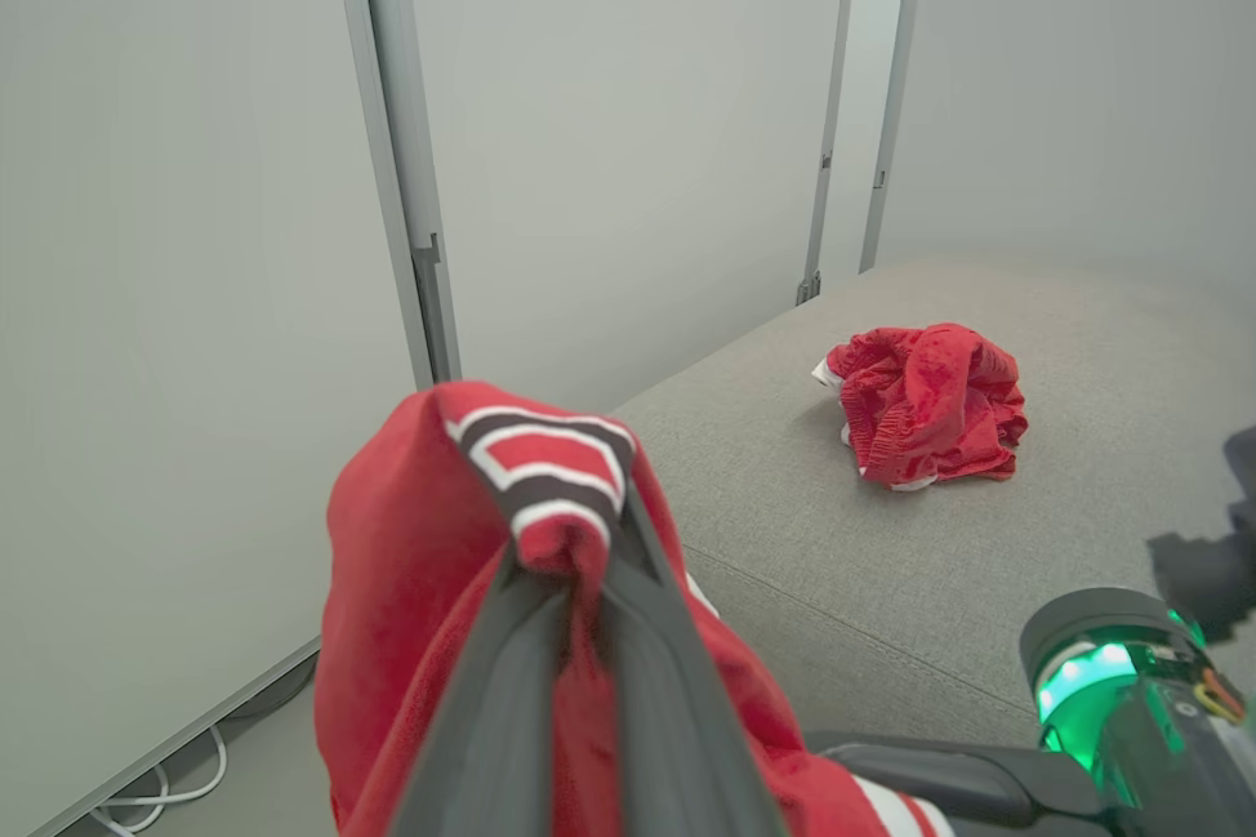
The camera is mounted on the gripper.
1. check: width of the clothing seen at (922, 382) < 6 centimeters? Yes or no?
No.
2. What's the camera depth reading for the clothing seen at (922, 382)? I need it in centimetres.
Roughly 43.4 centimeters from the viewpoint.
